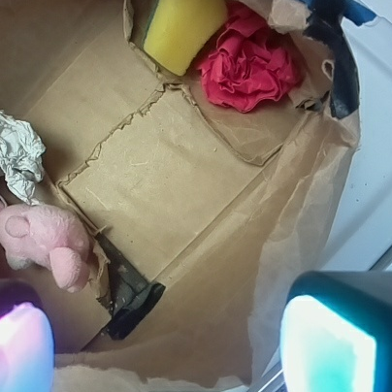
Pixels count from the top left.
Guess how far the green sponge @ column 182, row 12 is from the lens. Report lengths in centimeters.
17.8 cm
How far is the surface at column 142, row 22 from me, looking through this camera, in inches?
8.3 in
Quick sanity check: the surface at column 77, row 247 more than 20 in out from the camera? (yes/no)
No
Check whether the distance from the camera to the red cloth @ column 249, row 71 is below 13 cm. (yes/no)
No
